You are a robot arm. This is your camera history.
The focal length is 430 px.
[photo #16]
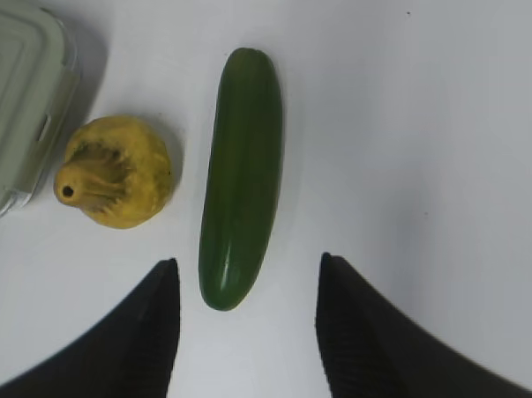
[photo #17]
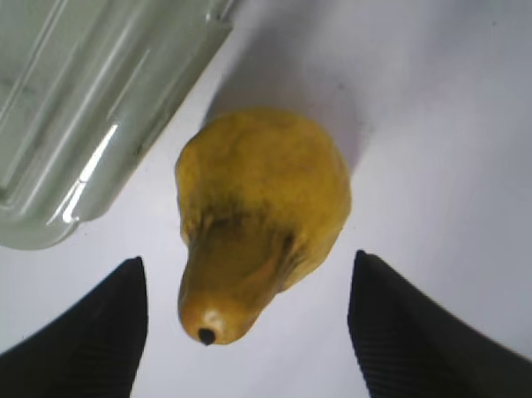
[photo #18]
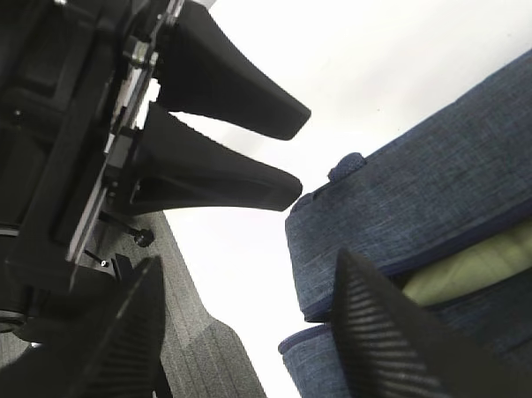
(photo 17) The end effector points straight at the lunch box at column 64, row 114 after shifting 0.06 meters left and 0.04 meters up.
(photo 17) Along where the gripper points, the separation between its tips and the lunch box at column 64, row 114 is 0.03 meters.
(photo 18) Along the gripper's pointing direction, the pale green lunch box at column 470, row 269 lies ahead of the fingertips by 0.05 meters.
